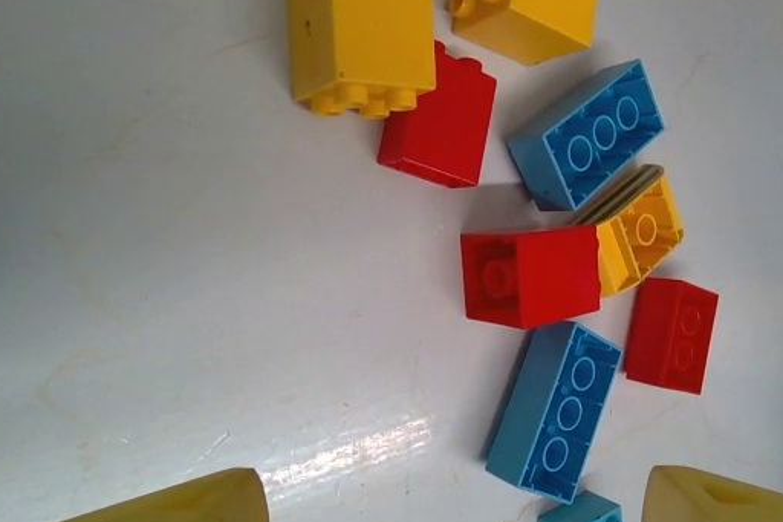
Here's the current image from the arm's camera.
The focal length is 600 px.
### Suppose the image is cut in two down the middle and only the right piece is saved. Is the blue lego near (563, 381) in the saved piece?
yes

### Which direction, left or right, do you sweep the blue lego near (563, 381) to get it farther from the gripper, as the camera sees it?
right

